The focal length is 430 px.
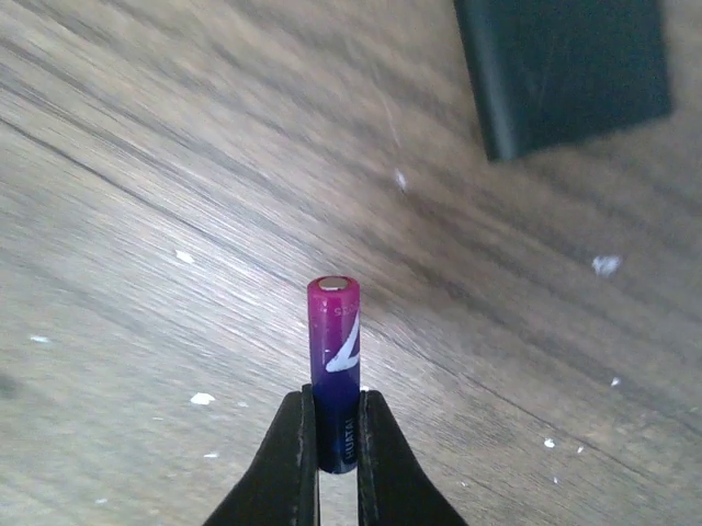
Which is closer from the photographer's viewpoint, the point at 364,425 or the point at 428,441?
the point at 364,425

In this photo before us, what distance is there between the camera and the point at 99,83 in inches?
4.45

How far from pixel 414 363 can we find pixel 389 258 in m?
0.03

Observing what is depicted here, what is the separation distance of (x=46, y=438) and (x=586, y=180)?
19.7 cm

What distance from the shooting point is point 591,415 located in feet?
0.41

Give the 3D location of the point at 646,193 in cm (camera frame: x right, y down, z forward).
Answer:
(7.3, -1.7, 10.4)

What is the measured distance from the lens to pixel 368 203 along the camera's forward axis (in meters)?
0.11

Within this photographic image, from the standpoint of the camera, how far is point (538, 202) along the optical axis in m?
0.11

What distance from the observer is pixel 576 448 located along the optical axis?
12.8cm

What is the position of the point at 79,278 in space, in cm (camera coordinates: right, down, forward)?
(-8.4, 0.5, 13.3)

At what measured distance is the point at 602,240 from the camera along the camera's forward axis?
0.11 metres

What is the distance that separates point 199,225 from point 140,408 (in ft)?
0.23

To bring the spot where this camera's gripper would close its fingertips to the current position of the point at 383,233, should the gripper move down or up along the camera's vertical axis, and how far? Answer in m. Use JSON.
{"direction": "up", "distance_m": 0.042}

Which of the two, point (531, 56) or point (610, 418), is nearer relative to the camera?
point (531, 56)

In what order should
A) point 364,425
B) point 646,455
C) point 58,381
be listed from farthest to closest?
1. point 58,381
2. point 646,455
3. point 364,425

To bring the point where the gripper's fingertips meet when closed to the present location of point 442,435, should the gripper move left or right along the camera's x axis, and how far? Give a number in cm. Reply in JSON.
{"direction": "right", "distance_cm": 2.8}

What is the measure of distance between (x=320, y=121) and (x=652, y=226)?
8.7 cm

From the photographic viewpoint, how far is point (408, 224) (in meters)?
0.11

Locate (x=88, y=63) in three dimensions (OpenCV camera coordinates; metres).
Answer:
(-0.069, -0.053, 0.112)

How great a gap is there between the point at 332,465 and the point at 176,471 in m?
0.09

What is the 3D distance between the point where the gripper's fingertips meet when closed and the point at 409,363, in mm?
36

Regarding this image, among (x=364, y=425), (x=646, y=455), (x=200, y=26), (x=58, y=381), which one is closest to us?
(x=364, y=425)

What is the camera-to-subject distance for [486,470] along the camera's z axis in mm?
135

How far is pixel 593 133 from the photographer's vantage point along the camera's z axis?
0.299 feet

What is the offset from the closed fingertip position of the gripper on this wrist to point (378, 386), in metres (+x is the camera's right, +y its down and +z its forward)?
(0.008, 0.003, 0.035)

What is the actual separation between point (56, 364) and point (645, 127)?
18.8cm
